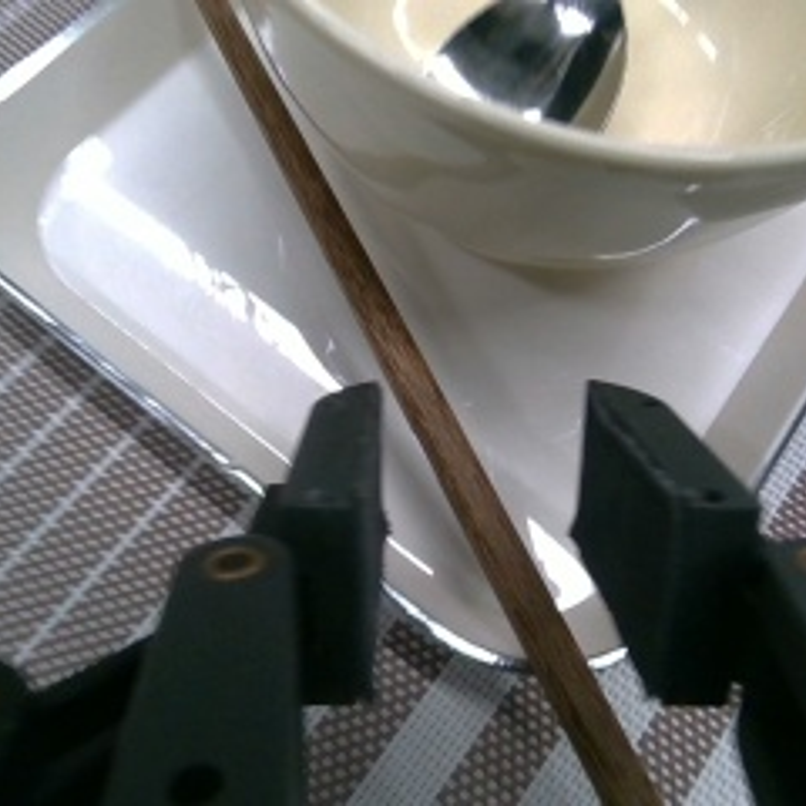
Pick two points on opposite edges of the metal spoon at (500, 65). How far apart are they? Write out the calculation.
Real size ≈ 3.4 cm
Edges: (431, 65), (622, 65)
Size in pixels = 622 − 431 = 191 px
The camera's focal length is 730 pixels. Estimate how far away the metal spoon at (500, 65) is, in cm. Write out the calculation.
Depth = focal length × real size / size in pixels = 730 × 3.4 / 191 = 13.0 cm
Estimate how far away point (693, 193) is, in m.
0.09
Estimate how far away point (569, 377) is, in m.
0.14
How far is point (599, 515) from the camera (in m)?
0.09
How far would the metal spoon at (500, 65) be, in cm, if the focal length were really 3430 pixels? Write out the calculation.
Depth = focal length × real size / size in pixels = 3430 × 3.4 / 191 = 61.1 cm
